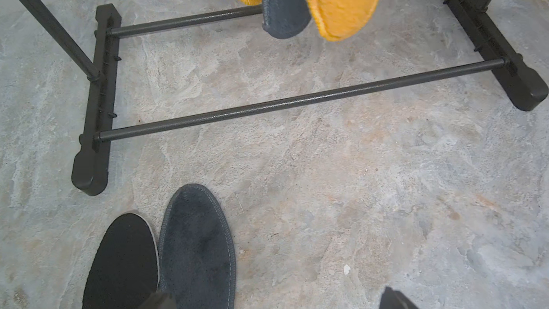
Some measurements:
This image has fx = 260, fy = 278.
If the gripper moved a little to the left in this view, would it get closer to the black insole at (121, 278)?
Yes.

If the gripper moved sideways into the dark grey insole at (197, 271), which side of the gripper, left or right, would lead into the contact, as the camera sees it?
Left.

